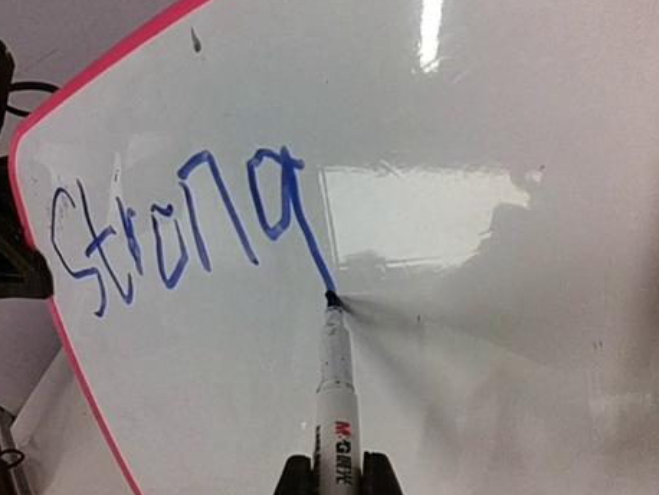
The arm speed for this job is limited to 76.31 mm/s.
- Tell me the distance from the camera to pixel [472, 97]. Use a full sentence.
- The depth at pixel [472, 97] is 105 mm.
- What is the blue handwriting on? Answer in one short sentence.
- The blue handwriting is on a whiteboard with a pink edge.
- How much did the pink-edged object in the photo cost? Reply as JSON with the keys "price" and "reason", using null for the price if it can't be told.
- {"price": null, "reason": "The photo does not show what it cost."}
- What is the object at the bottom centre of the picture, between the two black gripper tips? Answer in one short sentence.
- It is a white marker pen.
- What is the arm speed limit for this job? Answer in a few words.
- 76.31 mm/s
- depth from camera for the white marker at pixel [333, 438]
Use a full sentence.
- In camera coordinates, the white marker at pixel [333, 438] has a depth of 94 mm.
